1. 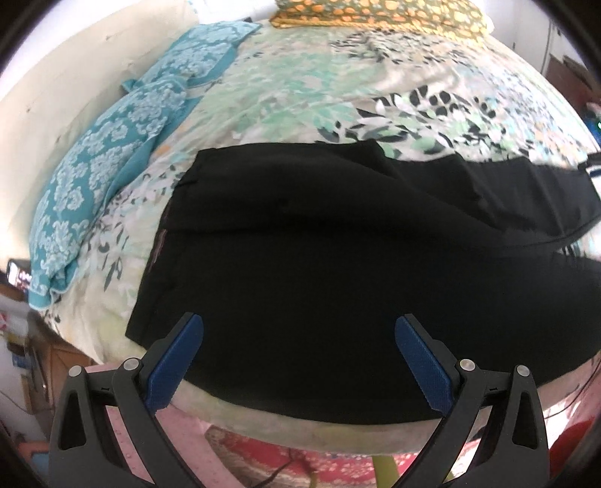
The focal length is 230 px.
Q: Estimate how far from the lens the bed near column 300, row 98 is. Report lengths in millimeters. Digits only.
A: 410
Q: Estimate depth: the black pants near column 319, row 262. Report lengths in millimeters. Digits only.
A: 237
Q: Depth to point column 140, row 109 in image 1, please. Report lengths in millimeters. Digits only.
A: 452
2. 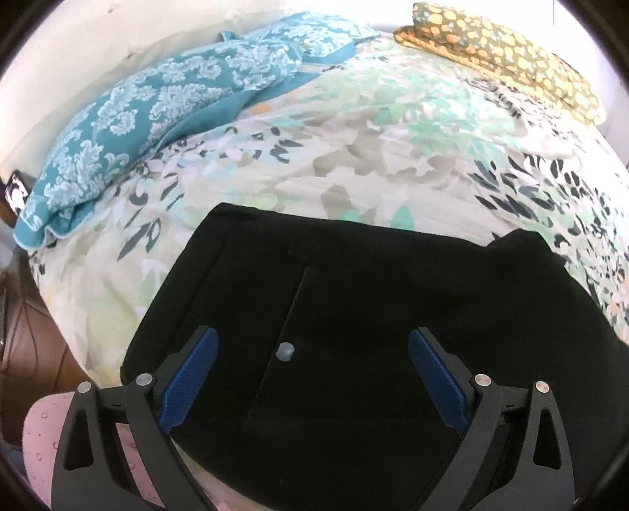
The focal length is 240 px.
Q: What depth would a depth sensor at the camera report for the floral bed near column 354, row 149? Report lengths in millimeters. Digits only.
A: 286
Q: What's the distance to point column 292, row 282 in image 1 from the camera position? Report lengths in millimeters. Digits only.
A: 237
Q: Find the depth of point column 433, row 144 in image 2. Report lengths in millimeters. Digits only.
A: 288
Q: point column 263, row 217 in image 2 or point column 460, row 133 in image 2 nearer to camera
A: point column 263, row 217 in image 2
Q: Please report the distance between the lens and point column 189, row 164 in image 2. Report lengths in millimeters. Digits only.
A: 305
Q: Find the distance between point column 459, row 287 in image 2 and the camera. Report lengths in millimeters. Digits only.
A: 152
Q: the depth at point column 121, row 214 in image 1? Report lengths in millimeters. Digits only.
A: 391
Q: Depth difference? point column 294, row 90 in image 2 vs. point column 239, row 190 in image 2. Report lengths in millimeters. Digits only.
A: 152
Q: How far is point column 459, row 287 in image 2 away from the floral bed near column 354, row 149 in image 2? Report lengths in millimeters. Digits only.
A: 217
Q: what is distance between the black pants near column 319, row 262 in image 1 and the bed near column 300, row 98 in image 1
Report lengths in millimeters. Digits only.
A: 372
